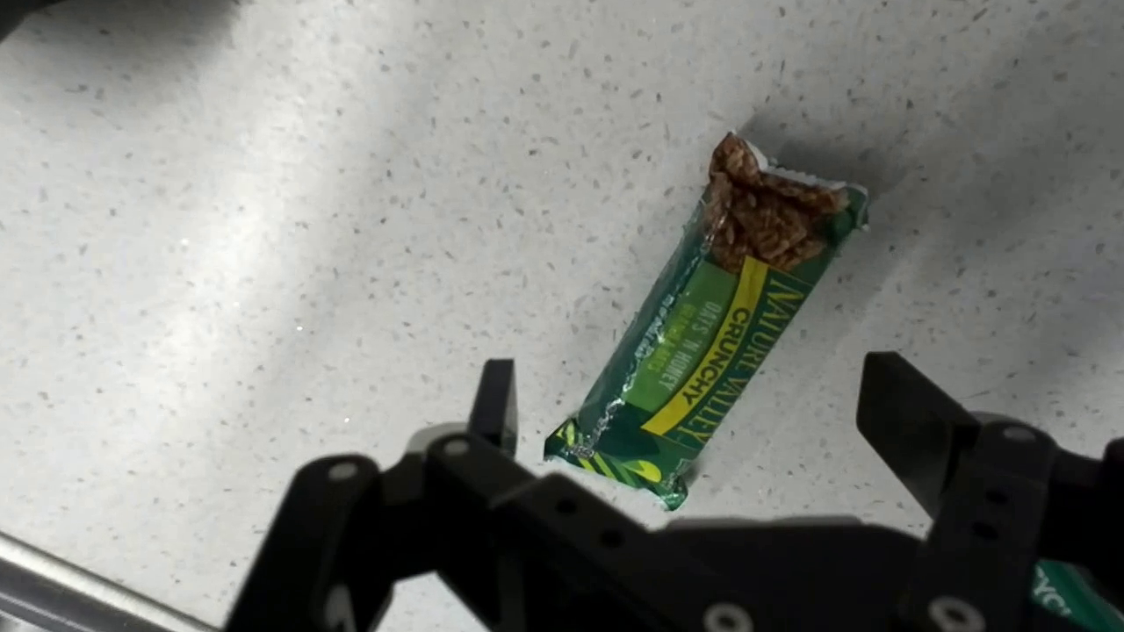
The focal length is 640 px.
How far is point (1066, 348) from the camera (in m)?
0.21
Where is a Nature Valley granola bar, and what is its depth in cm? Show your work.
Position in the image: (712, 342)
Opposite edges: (620, 481), (799, 173)
Apparent size = √((799 - 620)² + (481 - 173)²) = 356 px
Real size ≈ 10.8 cm
Depth = focal length × real size / apparent size = 640 × 10.8 / 356 = 19.4 cm
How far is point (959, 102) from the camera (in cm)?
18.9
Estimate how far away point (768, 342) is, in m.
0.19
